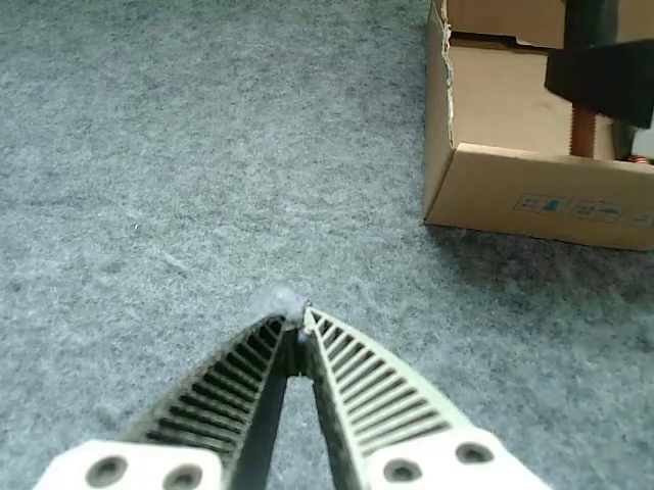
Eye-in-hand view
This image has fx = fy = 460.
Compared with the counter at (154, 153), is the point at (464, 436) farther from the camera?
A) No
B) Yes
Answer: A
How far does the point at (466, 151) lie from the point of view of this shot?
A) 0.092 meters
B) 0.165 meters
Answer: B
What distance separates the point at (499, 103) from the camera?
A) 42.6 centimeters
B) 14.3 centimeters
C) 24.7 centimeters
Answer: C
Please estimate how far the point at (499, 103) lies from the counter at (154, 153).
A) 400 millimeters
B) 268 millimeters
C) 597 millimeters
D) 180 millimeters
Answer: D
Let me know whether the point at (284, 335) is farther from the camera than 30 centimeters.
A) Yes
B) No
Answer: B
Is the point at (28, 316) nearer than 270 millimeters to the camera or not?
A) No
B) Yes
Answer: B
